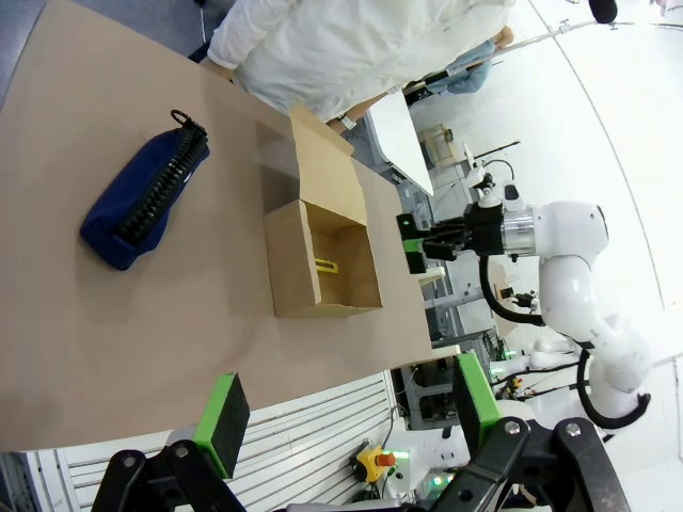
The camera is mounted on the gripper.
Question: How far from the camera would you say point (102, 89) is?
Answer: around 43.2 centimeters

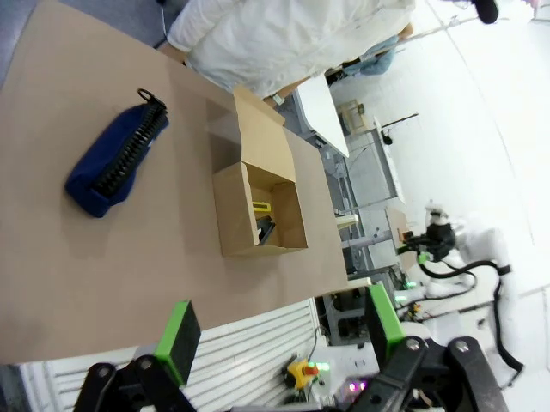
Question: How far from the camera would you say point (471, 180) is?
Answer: around 366.4 centimeters

